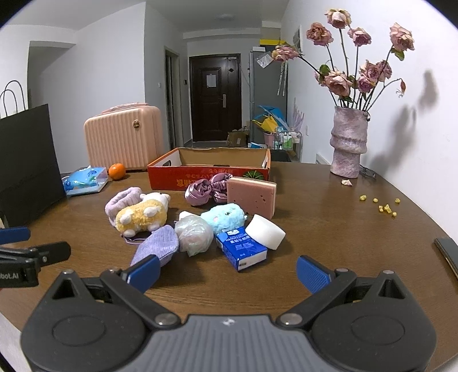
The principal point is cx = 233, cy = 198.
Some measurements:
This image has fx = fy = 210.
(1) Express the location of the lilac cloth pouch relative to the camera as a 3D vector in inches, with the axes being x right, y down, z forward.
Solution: -3.8, 2.1, 10.8
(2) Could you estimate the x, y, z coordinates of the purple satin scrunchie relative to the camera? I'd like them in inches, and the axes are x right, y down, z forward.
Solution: -2.1, -1.7, 18.8
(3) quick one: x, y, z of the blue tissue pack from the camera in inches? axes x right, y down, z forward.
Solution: 0.7, 2.4, 12.4
